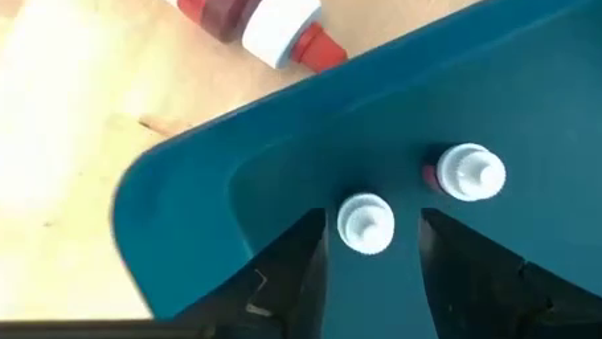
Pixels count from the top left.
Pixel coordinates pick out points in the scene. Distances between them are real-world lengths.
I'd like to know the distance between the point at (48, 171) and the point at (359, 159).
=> 11.7cm.
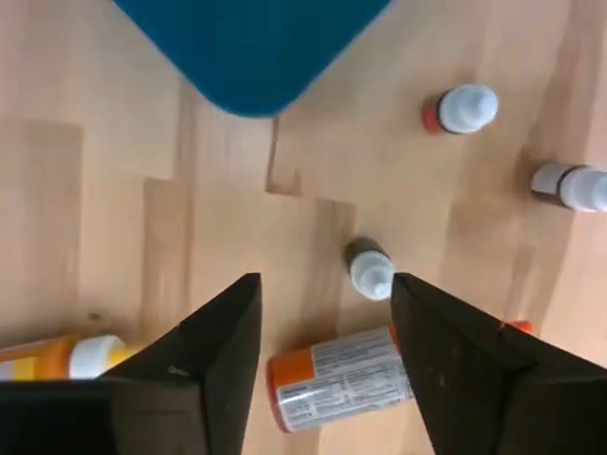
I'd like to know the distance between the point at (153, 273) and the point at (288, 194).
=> 7.7cm.
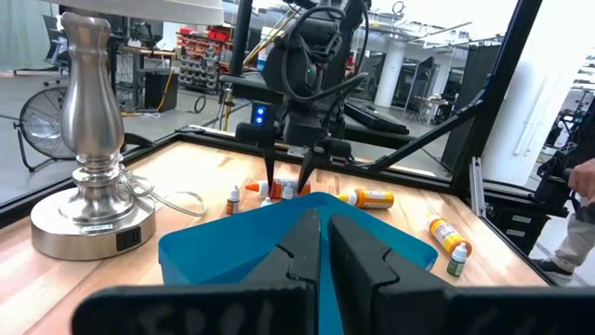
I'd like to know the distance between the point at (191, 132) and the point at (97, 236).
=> 58.6cm.
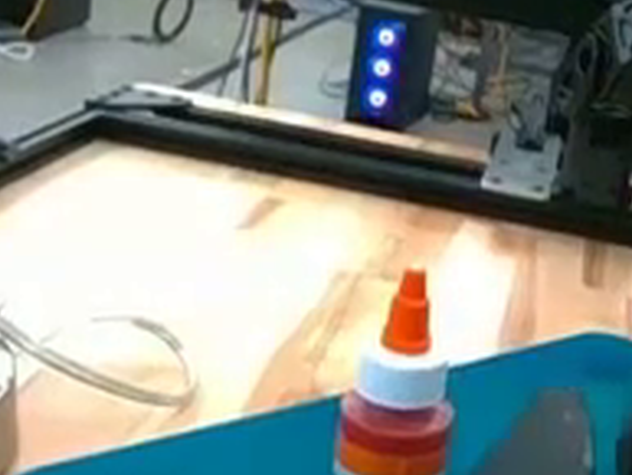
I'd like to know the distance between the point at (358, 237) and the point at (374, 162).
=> 14.1cm.
